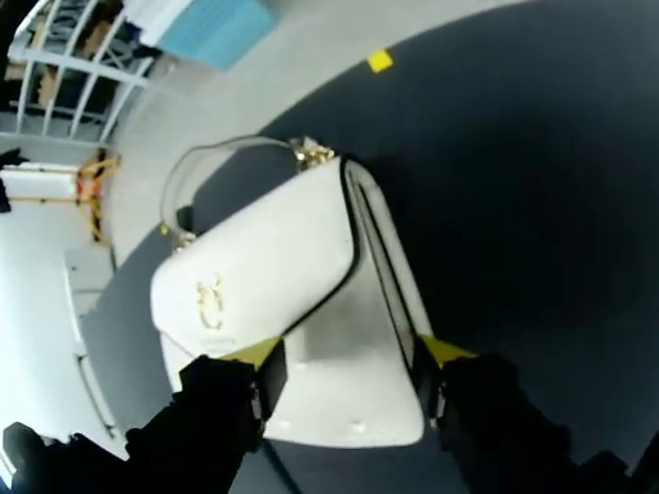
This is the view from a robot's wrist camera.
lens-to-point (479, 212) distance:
12.9 cm
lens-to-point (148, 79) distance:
197.4 cm
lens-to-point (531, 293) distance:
11.6 cm
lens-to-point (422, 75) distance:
13.7 cm
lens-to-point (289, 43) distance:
111.9 cm
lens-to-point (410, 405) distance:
9.1 cm
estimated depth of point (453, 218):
13.6 cm
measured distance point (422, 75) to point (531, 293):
14.3 cm
